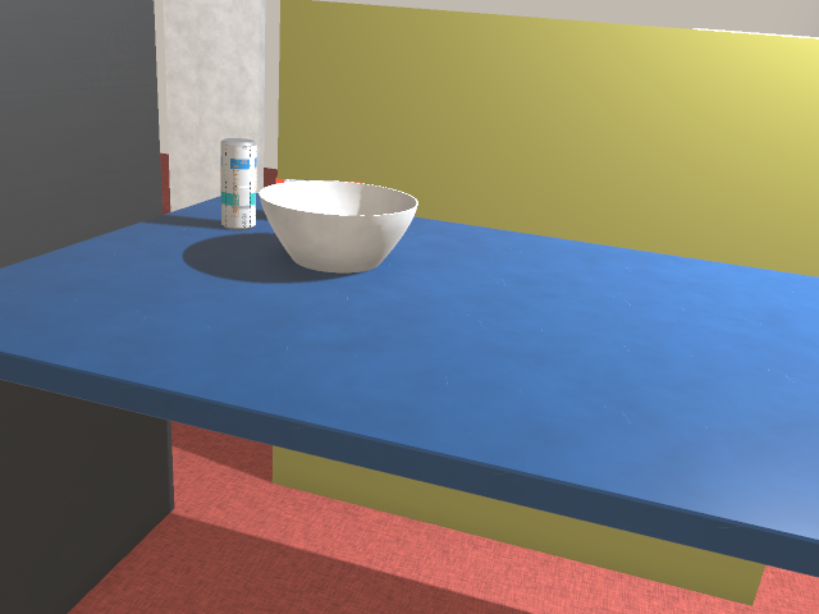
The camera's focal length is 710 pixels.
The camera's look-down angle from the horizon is 21°.
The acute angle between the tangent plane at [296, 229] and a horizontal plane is 66°.
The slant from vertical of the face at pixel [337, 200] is 23°.
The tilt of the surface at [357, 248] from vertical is 30°.
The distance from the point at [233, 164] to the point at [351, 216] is 29 cm.
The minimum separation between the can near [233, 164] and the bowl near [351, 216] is 8 cm.
